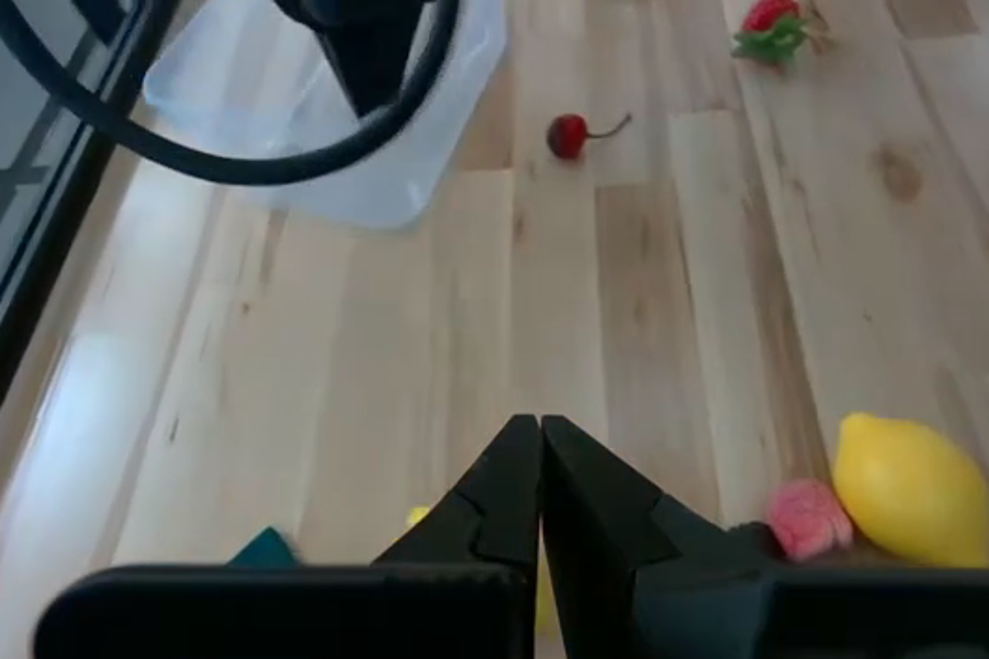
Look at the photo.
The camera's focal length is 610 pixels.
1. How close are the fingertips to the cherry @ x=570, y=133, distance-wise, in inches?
10.2in.
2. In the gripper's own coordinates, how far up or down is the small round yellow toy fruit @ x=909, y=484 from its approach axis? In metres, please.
Down: 0.061m.
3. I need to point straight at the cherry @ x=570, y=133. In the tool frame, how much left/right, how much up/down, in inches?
Right: 1.2in, up: 2.0in.
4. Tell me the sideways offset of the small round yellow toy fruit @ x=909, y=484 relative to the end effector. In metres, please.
Right: 0.132m.
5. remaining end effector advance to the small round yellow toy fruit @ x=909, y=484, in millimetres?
80mm.
